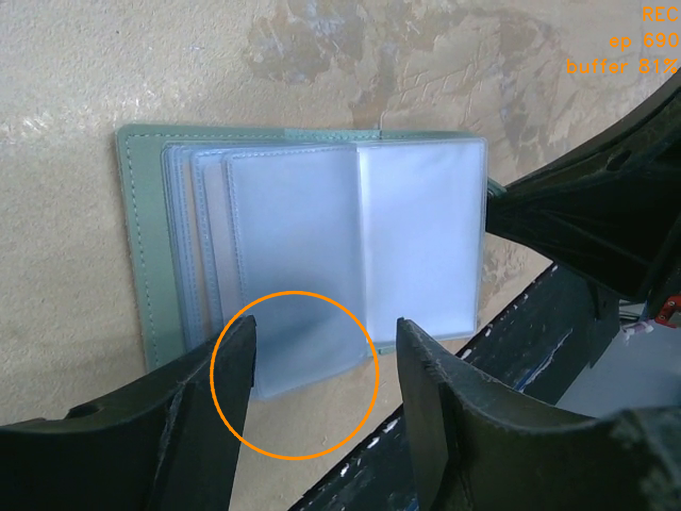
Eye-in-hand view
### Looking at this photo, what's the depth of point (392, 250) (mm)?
About 179mm

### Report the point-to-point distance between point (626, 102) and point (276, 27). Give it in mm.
About 344mm

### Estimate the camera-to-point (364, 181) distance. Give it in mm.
About 168mm

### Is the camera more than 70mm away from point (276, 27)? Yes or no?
Yes

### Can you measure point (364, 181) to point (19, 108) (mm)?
About 112mm

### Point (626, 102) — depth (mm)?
About 360mm

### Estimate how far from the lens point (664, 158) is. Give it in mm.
About 131mm

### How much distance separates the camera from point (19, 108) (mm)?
About 112mm

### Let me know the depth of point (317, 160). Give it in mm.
About 151mm

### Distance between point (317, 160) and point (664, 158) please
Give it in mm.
About 114mm

